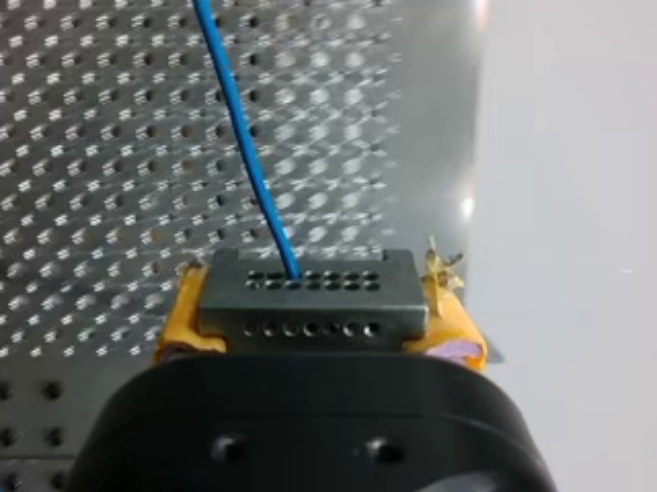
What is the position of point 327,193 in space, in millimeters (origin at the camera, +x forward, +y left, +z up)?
(386, 1, 33)

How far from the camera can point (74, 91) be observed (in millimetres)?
371

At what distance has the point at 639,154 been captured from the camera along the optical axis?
0.401 metres

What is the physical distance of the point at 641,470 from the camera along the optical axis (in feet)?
1.457

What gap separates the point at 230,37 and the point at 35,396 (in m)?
0.259

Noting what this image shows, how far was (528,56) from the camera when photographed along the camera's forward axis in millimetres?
387

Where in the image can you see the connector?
[308, 298]

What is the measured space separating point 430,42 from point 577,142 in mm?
114

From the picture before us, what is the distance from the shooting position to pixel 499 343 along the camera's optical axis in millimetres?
412

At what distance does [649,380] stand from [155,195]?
35.2cm

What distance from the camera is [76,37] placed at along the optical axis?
0.367 metres

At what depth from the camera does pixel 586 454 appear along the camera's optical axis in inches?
17.19

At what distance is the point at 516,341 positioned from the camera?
413 millimetres

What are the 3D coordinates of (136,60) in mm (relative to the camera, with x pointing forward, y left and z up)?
(371, 115, 111)

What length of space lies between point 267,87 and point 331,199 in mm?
78
